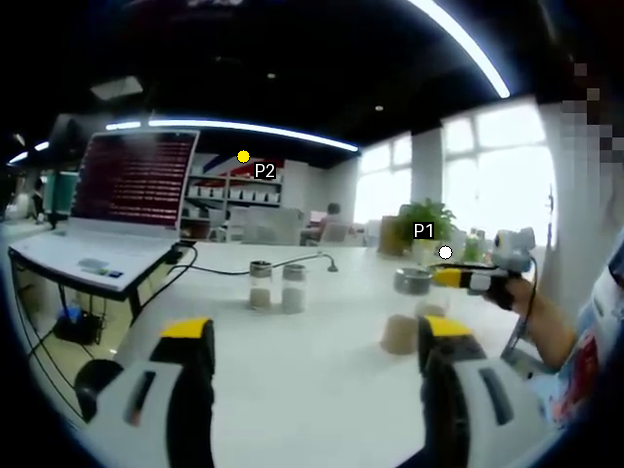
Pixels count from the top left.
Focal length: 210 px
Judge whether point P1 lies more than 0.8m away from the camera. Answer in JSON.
{"estimate": true}

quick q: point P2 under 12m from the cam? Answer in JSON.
{"estimate": true}

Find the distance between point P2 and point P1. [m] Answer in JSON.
{"estimate_m": 5.30}

